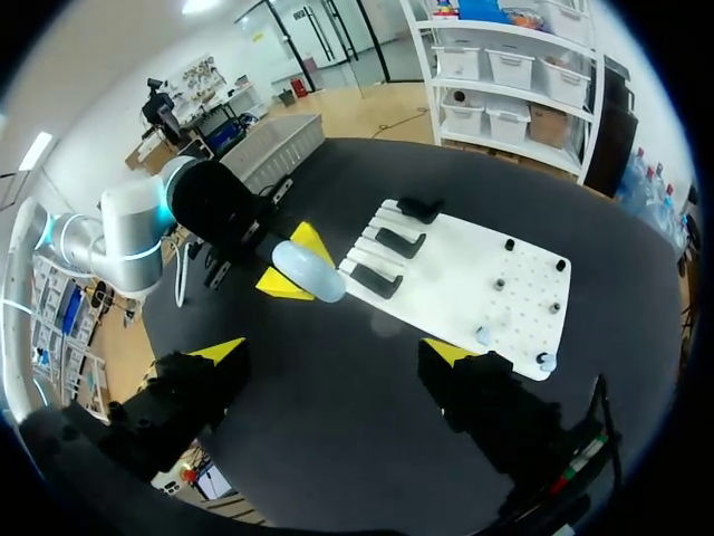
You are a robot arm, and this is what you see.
The camera's distance to the point at <301, 278> comes out to 147mm.
As the crow flies, the point at <434, 137> to the case at <307, 271> is 1800mm.
Seen from the camera, the case at <307, 271> lies at a depth of 146mm.
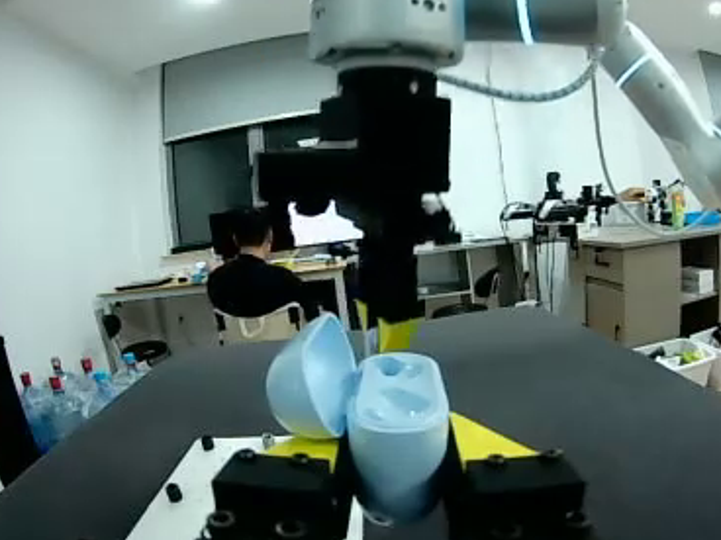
The camera's distance to the lid at <310, 374> comes out to 100mm.
As the crow flies, the point at <130, 247> to the lid at <310, 374> is 3252mm.
Seen from the camera, the point at <459, 28> lies at a depth of 199mm.
